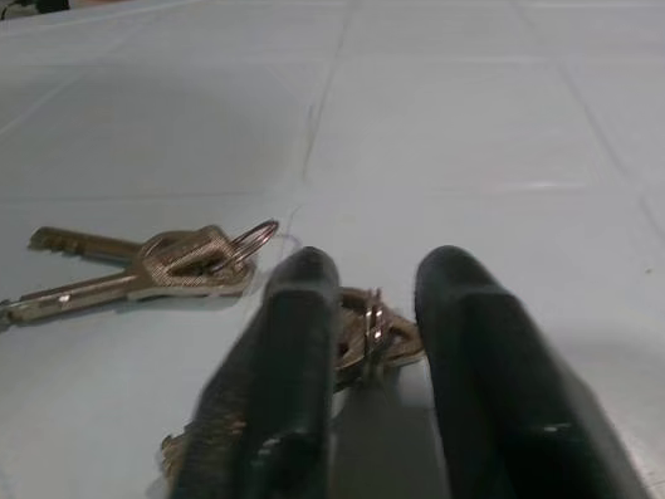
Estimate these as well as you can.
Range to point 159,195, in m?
About 0.157 m
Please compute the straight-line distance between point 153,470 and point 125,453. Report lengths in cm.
About 0.7 cm
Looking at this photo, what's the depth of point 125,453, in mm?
About 94 mm
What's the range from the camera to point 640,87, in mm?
About 223 mm
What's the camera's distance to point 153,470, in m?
About 0.092 m
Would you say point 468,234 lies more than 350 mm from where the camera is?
Nope
